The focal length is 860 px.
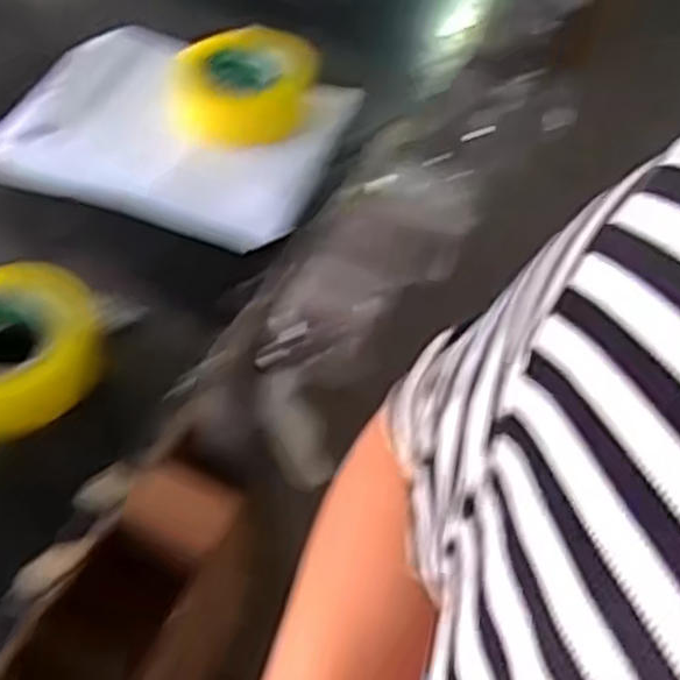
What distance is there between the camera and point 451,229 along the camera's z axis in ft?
5.459

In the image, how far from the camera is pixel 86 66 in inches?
34.34

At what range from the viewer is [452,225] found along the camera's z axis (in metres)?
1.646

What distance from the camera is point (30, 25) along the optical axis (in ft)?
4.465

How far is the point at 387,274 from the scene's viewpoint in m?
1.545

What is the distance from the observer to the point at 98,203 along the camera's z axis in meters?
0.774

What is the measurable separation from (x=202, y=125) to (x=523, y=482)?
0.660 m

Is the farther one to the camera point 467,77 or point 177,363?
point 467,77

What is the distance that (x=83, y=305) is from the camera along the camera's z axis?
652 mm

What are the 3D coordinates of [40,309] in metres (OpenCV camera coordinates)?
(-0.233, -0.024, 0.640)

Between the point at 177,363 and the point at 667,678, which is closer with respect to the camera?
the point at 667,678

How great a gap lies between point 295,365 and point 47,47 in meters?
0.689

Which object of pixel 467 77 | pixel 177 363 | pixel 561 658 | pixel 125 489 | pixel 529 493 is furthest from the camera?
pixel 467 77

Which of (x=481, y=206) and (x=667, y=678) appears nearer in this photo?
(x=667, y=678)

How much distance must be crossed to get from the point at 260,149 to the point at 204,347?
0.838 feet

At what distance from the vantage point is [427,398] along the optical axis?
0.386m

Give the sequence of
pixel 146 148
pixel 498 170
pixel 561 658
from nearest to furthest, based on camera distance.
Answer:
pixel 561 658 → pixel 146 148 → pixel 498 170

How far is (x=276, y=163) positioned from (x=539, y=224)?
3.015 ft

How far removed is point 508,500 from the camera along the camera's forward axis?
248 millimetres

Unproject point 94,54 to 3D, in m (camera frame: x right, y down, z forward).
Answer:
(-0.261, -0.305, 0.878)

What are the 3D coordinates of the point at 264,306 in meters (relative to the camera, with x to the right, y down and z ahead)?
(-0.061, -0.027, 0.678)

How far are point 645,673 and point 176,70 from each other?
0.746m

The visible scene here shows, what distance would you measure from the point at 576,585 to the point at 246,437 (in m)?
0.898
